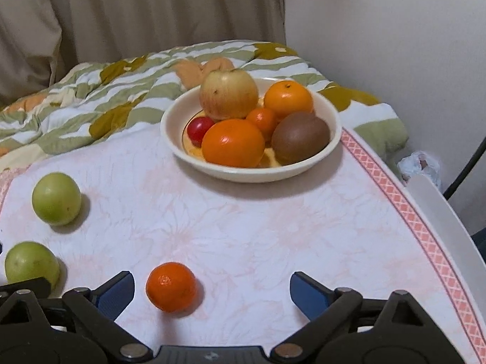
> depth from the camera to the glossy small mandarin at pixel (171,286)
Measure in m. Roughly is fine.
0.17
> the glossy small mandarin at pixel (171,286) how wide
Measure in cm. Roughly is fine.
4
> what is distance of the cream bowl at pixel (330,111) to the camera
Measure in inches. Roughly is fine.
11
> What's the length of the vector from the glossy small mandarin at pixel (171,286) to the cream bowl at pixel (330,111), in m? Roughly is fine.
0.25
